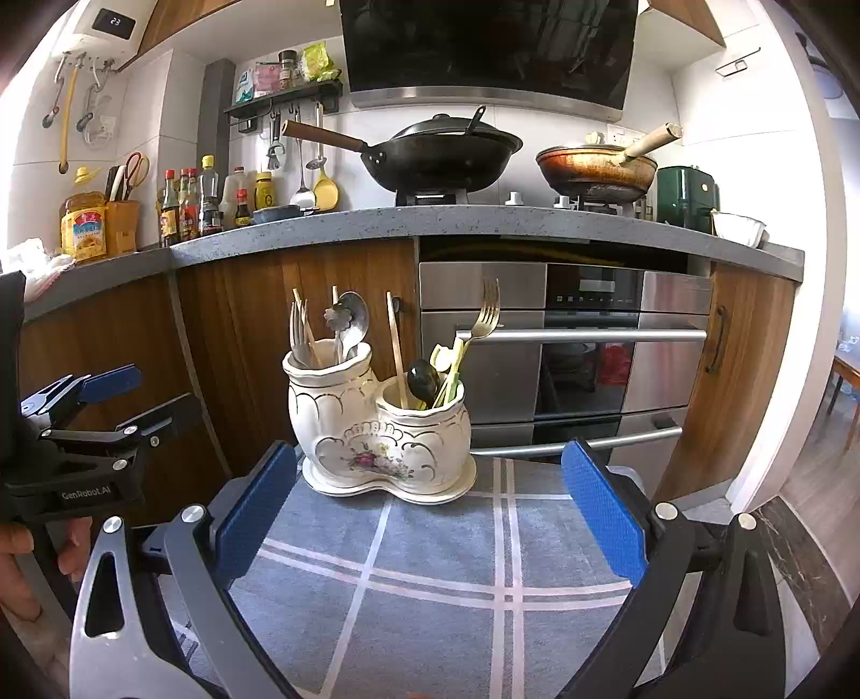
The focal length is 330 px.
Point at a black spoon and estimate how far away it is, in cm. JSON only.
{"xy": [422, 379], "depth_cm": 31.3}
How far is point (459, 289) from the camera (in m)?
0.498
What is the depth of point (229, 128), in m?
0.828
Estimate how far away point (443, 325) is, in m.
0.519
